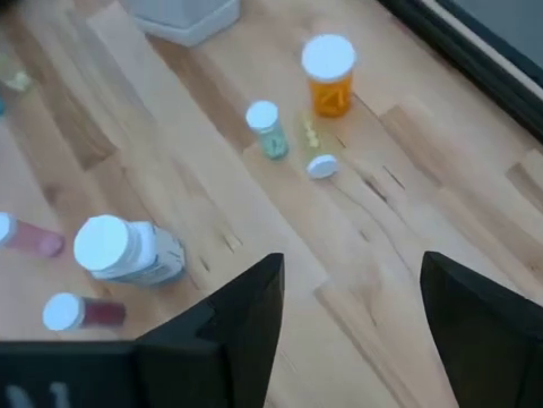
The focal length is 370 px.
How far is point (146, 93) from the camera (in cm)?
39.2
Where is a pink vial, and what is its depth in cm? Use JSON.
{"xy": [2, 231], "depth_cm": 28.3}
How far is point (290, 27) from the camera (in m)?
0.404
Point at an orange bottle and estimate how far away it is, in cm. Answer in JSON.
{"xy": [329, 52], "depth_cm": 30.7}
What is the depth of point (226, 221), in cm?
33.7
